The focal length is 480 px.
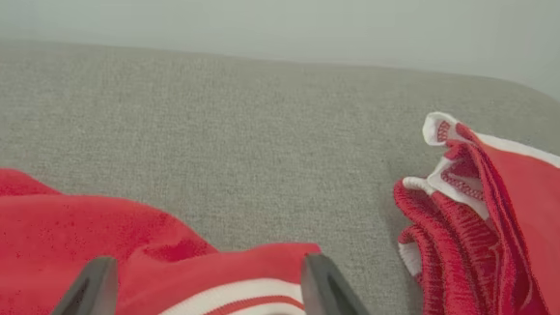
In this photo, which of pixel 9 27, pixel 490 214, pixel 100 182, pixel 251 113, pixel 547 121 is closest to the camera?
pixel 490 214

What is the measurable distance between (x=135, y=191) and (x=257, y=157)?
7.4cm

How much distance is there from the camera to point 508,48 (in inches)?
21.71

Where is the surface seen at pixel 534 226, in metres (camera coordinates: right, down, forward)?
(0.100, 0.028, 0.196)

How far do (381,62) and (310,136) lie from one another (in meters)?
0.27

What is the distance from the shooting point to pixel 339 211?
0.839 ft

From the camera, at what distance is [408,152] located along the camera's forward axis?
0.31 metres

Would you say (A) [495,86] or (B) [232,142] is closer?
(B) [232,142]

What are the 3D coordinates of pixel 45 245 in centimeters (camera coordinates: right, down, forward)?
(-8.5, 3.1, 16.3)

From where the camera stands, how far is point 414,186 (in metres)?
0.24

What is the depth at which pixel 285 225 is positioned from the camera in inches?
9.45

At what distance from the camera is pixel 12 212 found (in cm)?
16.5

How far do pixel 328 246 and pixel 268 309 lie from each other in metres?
0.10

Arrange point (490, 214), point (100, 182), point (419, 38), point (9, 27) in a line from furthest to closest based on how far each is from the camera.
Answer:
point (419, 38) > point (9, 27) > point (100, 182) > point (490, 214)

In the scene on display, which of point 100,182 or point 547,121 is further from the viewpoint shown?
point 547,121

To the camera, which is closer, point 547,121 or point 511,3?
point 547,121

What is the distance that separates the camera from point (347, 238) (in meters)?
0.24

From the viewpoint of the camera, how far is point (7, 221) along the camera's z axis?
0.533 ft

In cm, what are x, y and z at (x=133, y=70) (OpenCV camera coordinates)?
(-9.9, -5.9, 33.0)

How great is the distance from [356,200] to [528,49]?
0.39m

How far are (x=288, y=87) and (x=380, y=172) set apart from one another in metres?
0.10

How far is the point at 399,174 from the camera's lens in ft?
0.95

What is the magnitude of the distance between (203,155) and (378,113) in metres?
0.13
